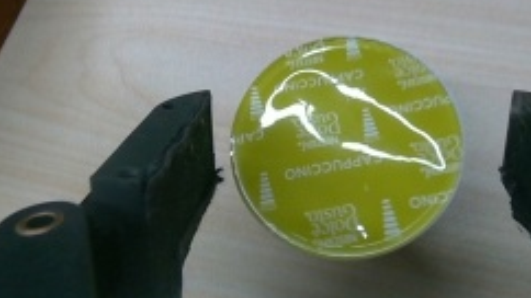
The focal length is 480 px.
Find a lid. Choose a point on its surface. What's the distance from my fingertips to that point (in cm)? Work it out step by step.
Where the fingertips would meet: pixel (355, 117), depth ≈ 11.2 cm
Lid: pixel (347, 139), depth ≈ 10.9 cm
Ahead = object depth - fingertip depth = 10.9 - 11.2 = -0.3 cm
Right of the fingertips ≈ -0.2 cm
Down from the fingertips ≈ 0.5 cm
Total distance = sqrt(ahead^2 + right^2 + down^2) = sqrt((-0.3)^2 + (-0.2)^2 + 0.5^2) = 0.6 cm
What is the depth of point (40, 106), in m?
0.16
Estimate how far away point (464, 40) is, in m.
0.16
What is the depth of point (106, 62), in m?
0.17
